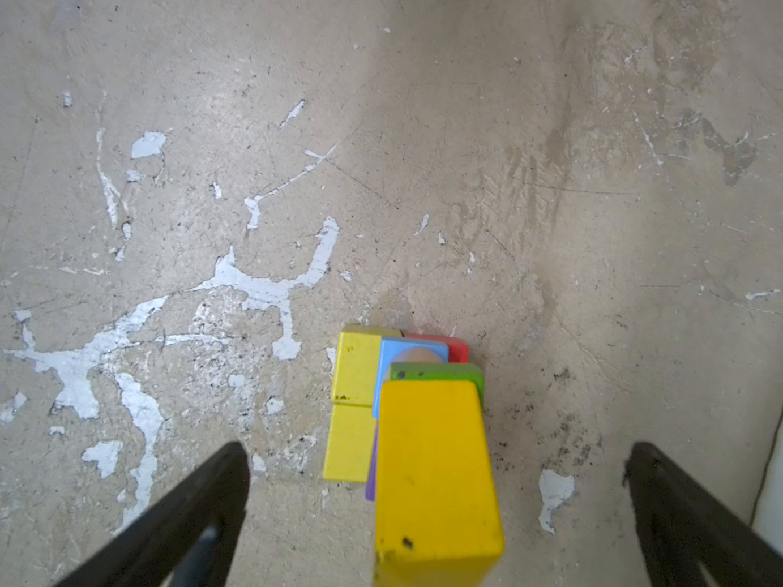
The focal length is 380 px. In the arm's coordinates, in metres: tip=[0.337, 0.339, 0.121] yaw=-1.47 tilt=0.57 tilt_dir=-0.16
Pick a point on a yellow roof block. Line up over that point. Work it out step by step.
Yellow roof block: at (350, 444)
Going straight down, the gripper lands at: (430, 457)
Error right in the picture: about -0.023 m
Error up in the picture: about -0.025 m, after correcting for the viewing angle (in raw pixels, the point is above the landing spot)
Picture right, in the arm's axes = (cos(yaw), sin(yaw)) = (cos(-1.47), sin(-1.47)) = (0.101, -0.995)
Picture up, in the arm's axes = (-sin(yaw), cos(yaw)) = (0.995, 0.101)
Move = error right * picture right + error up * picture up = -0.023 * (0.101, -0.995) + (-0.025) * (0.995, 0.101) = (-0.027, 0.020) m
New position = tip + move = (0.337, 0.339) + (-0.027, 0.020) = (0.310, 0.359) m
Length of the move = sqrt((-0.027)^2 + 0.020^2) = 0.034 m
Lined up before the move (within 0.02 m)? 0.034 >= 0.02, so no
